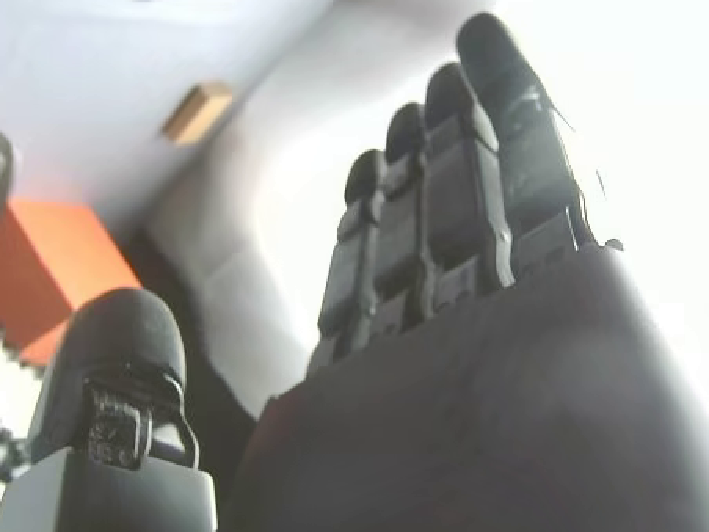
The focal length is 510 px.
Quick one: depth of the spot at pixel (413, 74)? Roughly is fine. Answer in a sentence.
From the viewpoint of this photo, the spot at pixel (413, 74) is 487 millimeters away.
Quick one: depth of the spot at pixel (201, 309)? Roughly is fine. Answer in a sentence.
From the viewpoint of this photo, the spot at pixel (201, 309) is 711 millimeters away.
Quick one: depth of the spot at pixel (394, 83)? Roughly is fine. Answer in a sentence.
From the viewpoint of this photo, the spot at pixel (394, 83) is 498 millimeters away.
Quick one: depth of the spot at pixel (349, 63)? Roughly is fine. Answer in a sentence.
From the viewpoint of this photo, the spot at pixel (349, 63) is 505 millimeters away.
